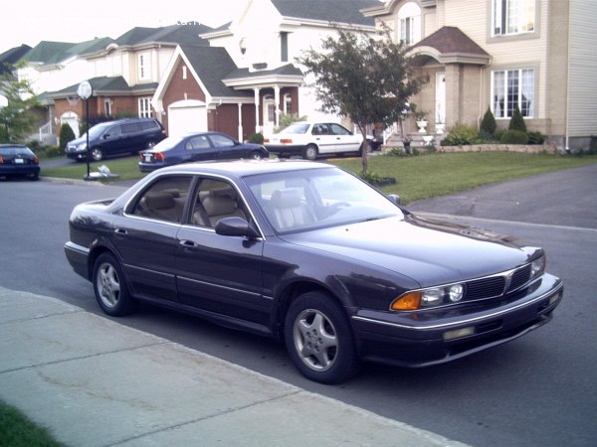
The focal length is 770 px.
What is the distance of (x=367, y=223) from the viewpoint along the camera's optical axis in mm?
6742

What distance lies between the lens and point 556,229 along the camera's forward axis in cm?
1390

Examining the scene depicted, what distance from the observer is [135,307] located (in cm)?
806

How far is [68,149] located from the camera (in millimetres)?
37094

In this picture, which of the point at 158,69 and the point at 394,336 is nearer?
the point at 394,336

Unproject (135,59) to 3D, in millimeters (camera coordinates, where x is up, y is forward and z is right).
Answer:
(11335, 53250, -11198)

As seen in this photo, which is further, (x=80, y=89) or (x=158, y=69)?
(x=158, y=69)

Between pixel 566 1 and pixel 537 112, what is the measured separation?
4121mm

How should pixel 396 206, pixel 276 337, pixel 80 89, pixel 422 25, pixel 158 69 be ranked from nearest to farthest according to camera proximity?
pixel 276 337 → pixel 396 206 → pixel 80 89 → pixel 422 25 → pixel 158 69

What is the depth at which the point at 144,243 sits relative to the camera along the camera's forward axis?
24.5 feet

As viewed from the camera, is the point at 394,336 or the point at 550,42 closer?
the point at 394,336

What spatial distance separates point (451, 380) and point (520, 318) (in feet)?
2.35

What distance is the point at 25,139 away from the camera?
49094mm

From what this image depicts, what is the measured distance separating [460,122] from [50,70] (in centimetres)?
4508

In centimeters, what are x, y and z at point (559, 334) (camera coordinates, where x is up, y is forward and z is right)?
(-100, 698, 236)

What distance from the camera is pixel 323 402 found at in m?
5.18

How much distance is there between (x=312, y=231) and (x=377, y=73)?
14.3m

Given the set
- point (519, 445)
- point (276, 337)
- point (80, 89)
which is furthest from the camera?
point (80, 89)

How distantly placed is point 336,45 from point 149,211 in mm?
13478

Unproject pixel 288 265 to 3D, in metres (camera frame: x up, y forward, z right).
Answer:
(-0.33, 6.03, -0.08)

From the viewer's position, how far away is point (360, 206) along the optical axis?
7117mm

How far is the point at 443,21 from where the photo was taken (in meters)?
32.5

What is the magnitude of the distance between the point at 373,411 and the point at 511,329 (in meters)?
1.24
